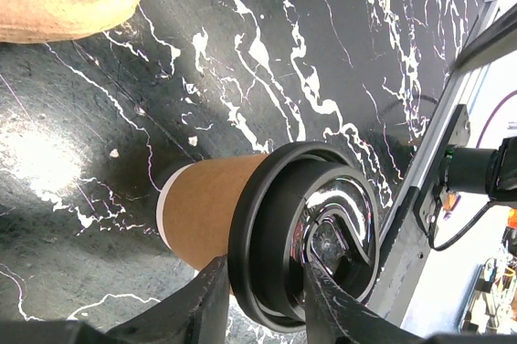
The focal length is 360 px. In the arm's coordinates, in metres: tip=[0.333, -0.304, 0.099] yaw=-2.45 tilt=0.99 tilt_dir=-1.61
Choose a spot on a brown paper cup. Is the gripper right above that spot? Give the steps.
Brown paper cup: pixel (199, 196)
Spot straight below the gripper: (268, 268)
Offset right in the picture ≈ -0.003 m
Offset up in the picture ≈ 0.026 m
Picture right, in the arm's axes = (cos(yaw), sin(yaw)) = (cos(-2.45), sin(-2.45)) = (-0.770, -0.638)
Picture up, in the arm's axes = (-sin(yaw), cos(yaw)) = (0.638, -0.770)
Move = offset right * picture right + offset up * picture up = -0.003 * (-0.770, -0.638) + 0.026 * (0.638, -0.770) = (0.019, -0.018) m
New position = tip + move = (0.333, -0.304) + (0.019, -0.018) = (0.352, -0.322) m
Distance to move = sqrt(0.019^2 + (-0.018)^2) = 0.026 m
Lined up (within 0.02 m)? 0.026 >= 0.02, so no
